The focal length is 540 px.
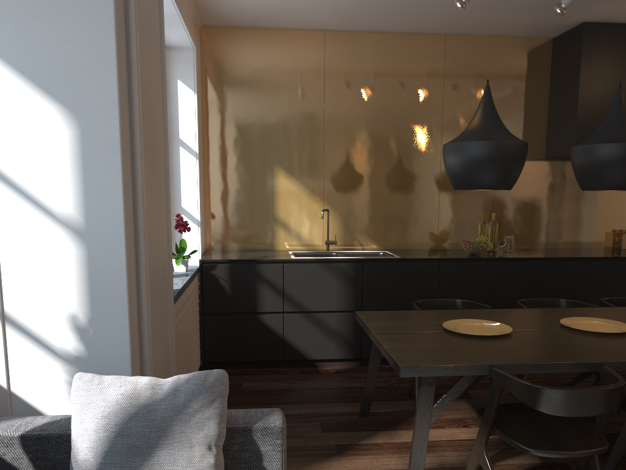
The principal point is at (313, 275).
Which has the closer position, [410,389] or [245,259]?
[410,389]

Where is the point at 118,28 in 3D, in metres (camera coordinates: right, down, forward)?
(-0.69, -0.87, 1.91)

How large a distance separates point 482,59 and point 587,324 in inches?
112

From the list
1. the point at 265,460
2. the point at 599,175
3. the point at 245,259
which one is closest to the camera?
the point at 265,460

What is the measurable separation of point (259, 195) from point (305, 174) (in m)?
0.45

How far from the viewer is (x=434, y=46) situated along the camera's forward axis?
4769mm

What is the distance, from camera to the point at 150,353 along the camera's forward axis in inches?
88.7

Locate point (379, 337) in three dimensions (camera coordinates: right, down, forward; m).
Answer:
(0.33, 0.31, 2.71)

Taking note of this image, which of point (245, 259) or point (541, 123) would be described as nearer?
point (245, 259)

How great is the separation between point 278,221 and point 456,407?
2.26m

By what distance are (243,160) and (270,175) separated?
0.27 metres

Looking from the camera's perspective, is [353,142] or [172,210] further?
[353,142]

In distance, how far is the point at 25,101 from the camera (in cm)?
189

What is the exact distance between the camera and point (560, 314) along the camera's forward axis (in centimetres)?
326

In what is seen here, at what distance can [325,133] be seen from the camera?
4.79 m

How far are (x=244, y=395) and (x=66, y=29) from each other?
2.57m

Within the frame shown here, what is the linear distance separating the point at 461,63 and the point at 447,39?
242 mm

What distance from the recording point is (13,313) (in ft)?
6.53

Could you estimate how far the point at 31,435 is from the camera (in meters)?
1.68

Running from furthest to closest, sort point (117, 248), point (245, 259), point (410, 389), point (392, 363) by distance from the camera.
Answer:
point (245, 259) → point (410, 389) → point (392, 363) → point (117, 248)

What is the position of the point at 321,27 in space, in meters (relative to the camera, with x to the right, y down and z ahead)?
(0.08, -2.11, 4.60)

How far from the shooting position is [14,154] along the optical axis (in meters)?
1.91

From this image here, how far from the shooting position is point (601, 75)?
4.47 metres
